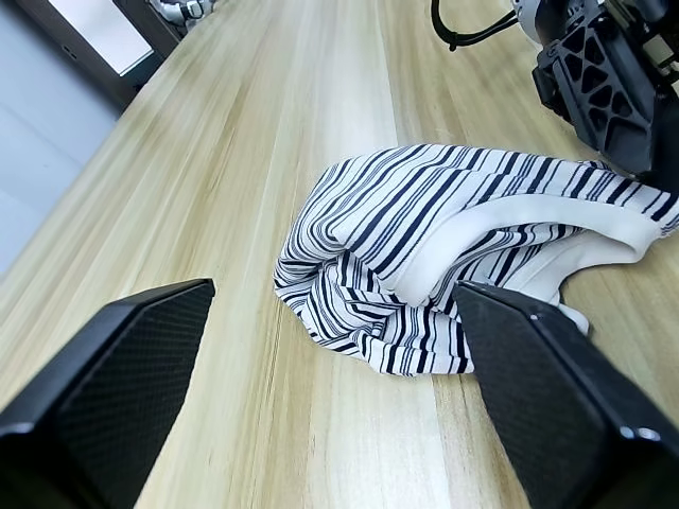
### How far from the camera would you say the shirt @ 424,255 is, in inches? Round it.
6 inches

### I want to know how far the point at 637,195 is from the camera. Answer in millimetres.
160 millimetres

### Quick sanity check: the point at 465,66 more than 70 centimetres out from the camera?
no

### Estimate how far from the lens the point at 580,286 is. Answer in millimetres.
170 millimetres

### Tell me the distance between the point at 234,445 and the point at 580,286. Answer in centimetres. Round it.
23 centimetres

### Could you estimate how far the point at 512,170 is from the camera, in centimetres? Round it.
18 centimetres

